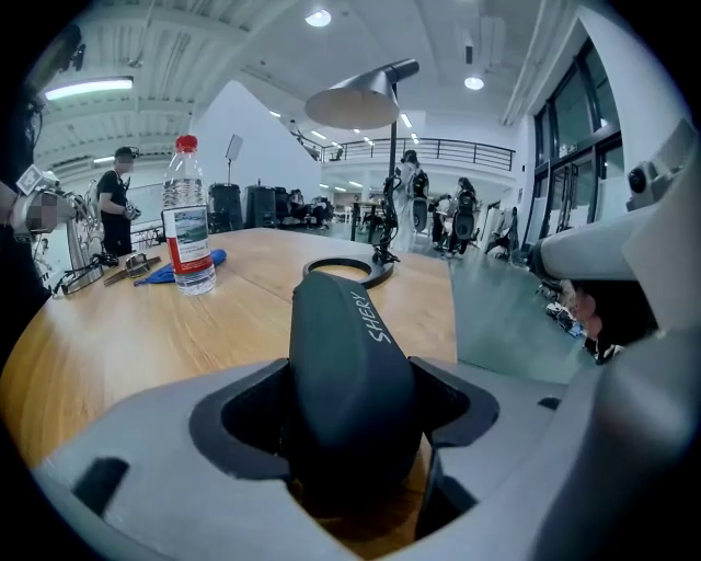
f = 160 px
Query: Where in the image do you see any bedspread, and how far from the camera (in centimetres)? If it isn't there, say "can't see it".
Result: can't see it
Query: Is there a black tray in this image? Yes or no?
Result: No.
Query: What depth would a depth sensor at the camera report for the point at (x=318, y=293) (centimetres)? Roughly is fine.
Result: 11 centimeters.
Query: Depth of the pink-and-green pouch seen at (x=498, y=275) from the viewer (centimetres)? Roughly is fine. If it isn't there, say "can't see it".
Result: can't see it
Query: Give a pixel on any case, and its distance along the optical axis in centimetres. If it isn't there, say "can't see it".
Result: (x=348, y=363), 6 centimeters
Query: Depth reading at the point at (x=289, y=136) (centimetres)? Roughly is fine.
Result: 352 centimeters.
